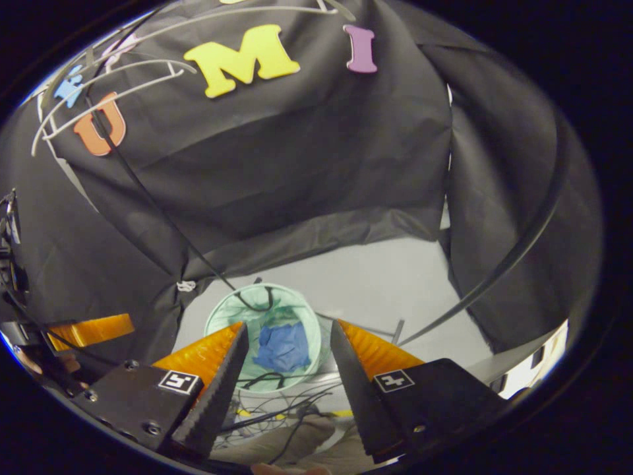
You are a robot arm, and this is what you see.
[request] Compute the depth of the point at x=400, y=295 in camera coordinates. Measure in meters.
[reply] Around 0.849 m.
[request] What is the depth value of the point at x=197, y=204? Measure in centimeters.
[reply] Around 68.0 cm.
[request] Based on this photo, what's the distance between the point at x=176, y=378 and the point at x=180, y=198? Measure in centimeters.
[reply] Around 74.3 cm.
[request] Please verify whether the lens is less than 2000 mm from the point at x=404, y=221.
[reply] Yes.
